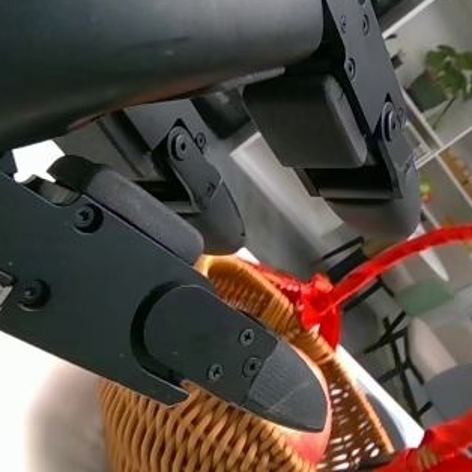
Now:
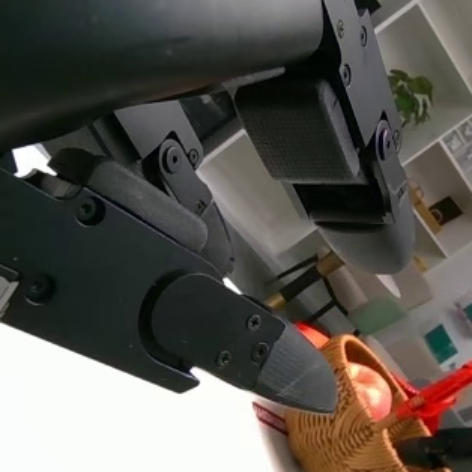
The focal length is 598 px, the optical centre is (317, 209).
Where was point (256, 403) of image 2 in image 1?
hidden
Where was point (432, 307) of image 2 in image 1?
out of view
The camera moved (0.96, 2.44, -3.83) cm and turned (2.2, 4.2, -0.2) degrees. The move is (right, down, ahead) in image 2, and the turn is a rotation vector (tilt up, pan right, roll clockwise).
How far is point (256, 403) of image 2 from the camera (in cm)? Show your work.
In image 1: hidden, so can't triangulate
Depth ~ 53.3 cm
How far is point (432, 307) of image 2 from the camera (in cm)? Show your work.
In image 1: out of view, so can't triangulate
Depth ~ 402.1 cm
